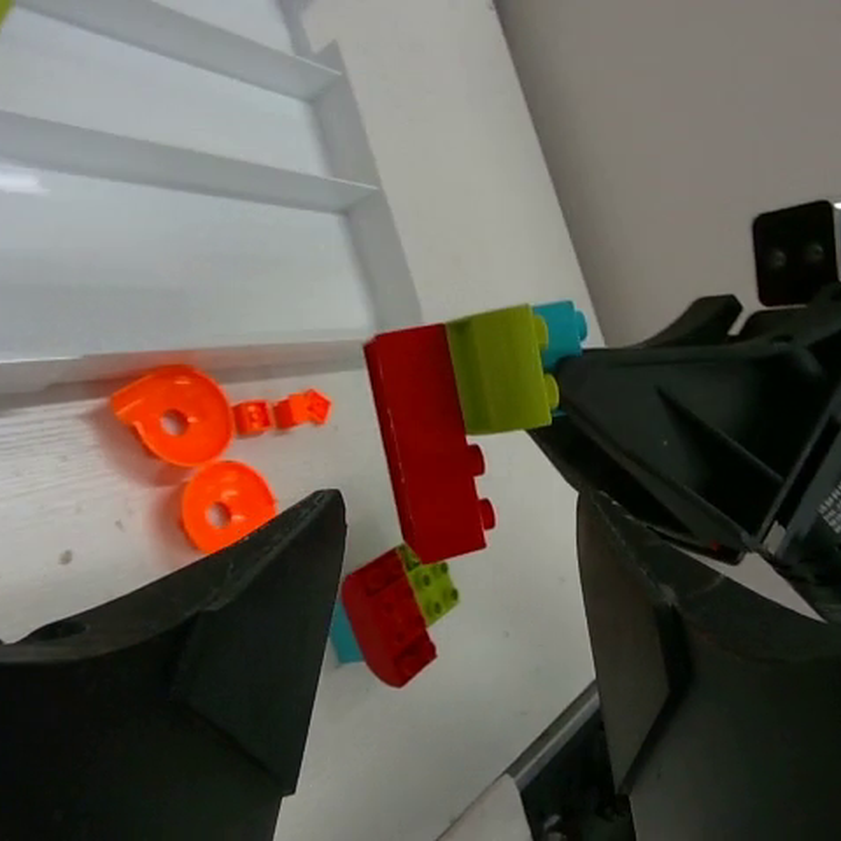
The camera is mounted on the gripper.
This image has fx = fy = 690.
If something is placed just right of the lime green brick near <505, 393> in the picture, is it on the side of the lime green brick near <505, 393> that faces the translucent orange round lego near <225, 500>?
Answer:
no
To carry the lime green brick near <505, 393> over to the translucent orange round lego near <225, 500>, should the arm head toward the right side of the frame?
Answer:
no
